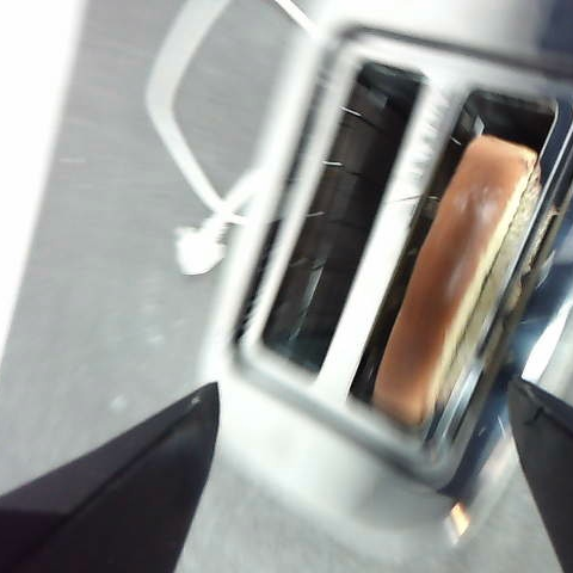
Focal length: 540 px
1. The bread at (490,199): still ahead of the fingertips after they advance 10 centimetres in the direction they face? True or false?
false
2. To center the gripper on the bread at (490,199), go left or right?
right
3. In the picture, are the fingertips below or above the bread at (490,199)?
below
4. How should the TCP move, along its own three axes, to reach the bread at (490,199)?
4.2 centimetres right, 3.6 centimetres up, 6.5 centimetres forward
